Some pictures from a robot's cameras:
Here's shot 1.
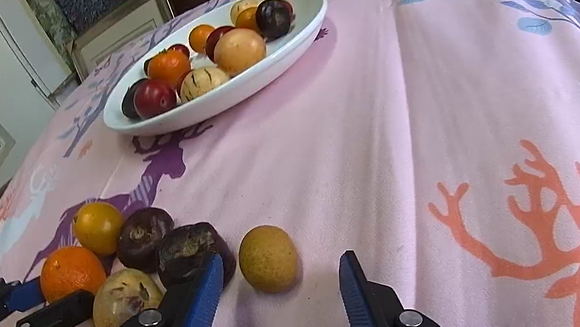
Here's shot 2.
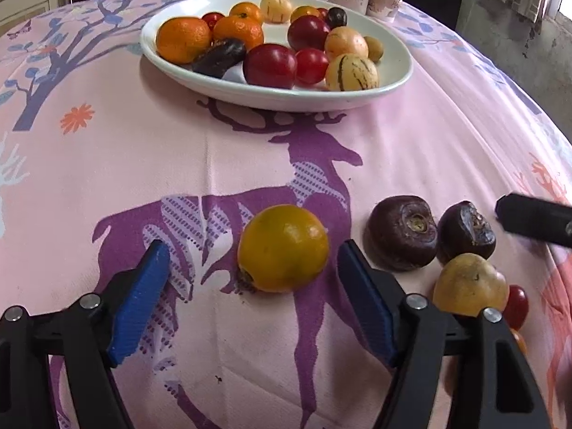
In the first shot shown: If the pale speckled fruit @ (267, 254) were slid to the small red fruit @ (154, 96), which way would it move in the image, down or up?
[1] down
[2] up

2

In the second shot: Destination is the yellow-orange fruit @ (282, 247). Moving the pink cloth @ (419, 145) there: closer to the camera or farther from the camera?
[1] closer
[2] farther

1

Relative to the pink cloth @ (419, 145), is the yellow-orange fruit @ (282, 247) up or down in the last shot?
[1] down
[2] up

1

